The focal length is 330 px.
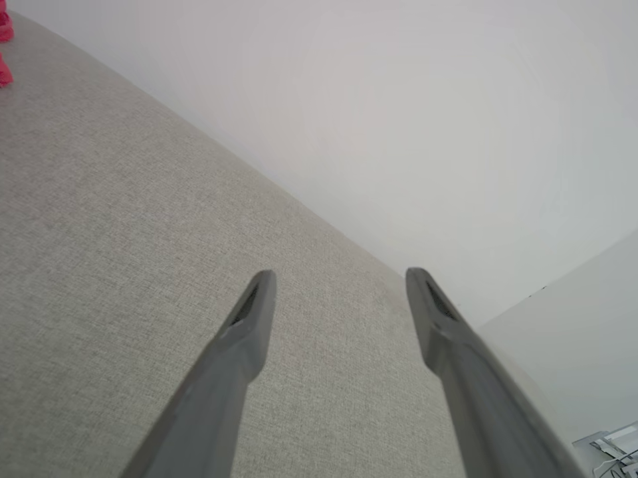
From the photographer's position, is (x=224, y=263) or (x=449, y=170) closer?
(x=224, y=263)

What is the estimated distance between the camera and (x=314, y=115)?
1.703 feet

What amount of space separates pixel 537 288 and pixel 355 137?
57.3 cm

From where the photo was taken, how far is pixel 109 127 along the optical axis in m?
0.304

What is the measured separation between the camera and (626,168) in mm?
556

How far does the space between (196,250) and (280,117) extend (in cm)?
33.2

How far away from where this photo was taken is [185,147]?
1.175 ft

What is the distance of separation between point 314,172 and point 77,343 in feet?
1.482

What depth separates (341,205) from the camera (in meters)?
0.617

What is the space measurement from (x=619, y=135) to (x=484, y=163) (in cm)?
24.4

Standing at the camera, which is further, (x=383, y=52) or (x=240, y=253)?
(x=383, y=52)

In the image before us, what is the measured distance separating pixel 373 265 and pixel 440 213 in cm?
26.0

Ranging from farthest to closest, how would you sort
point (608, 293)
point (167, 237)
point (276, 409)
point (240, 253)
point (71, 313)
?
point (608, 293) > point (240, 253) > point (167, 237) > point (276, 409) > point (71, 313)

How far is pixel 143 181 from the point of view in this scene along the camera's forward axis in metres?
0.279

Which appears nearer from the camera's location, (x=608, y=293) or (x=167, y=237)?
(x=167, y=237)

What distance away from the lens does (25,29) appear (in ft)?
1.110

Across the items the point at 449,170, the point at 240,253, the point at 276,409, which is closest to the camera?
the point at 276,409

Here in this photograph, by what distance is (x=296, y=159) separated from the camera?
1.848 feet

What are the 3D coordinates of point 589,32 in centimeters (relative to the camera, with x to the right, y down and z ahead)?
(40.3, -30.9, 43.6)

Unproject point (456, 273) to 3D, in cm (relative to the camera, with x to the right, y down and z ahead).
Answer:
(30.6, 7.7, 71.0)

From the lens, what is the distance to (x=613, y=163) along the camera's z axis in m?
0.552

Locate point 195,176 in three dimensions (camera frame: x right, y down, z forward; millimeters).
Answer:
(-121, -62, 329)

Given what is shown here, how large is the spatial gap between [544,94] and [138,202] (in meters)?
0.588
